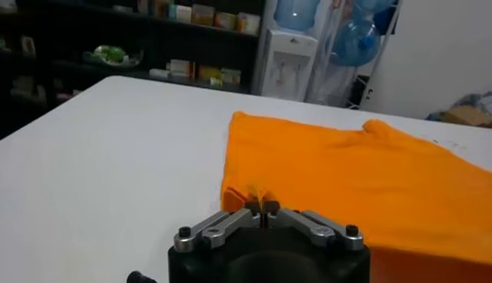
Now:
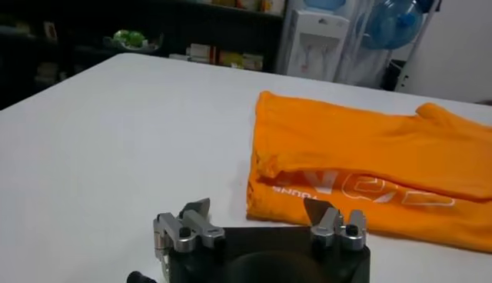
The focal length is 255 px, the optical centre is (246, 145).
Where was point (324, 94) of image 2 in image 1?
[288, 113]
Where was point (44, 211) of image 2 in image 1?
[64, 214]
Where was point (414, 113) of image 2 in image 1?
[361, 128]
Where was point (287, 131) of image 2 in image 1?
[254, 146]
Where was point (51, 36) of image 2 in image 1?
[28, 50]
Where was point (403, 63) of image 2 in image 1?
[368, 78]
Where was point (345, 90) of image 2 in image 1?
[307, 108]
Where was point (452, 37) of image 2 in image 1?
[408, 55]
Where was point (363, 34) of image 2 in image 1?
[330, 53]
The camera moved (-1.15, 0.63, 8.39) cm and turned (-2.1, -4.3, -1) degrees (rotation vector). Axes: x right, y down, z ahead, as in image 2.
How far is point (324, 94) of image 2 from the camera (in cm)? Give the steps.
Match in image 1: (288, 113)
Lens distortion: small
With the camera's turn undone = (288, 113) rotated by (2.1, 4.3, 1) degrees = (309, 104)
Disparity in x = 309 − 324 = -15 px
Pixels from centre = 309 − 246 = 63 px
Depth = (focal length × move right − pixels from centre × move ahead) / disparity = (255 × (-1.15) − 63 × 8.39) / (-15) = (-293.25 − 528.57) / (-15) = -821.82 / (-15) = 54.8 cm
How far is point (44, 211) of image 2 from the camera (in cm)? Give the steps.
Match in image 1: (64, 214)
Lens distortion: small
With the camera's turn undone = (64, 214) rotated by (2.1, 4.3, 1) degrees = (92, 198)
Disparity in x = 92 − 44 = 48 px
Pixels from centre = 92 − 246 = -154 px
Depth = (focal length × move right − pixels from centre × move ahead) / disparity = (255 × (-1.15) − (-154) × 8.39) / 48 = (-293.25 − (-1292.06)) / 48 = 998.81 / 48 = 20.8 cm
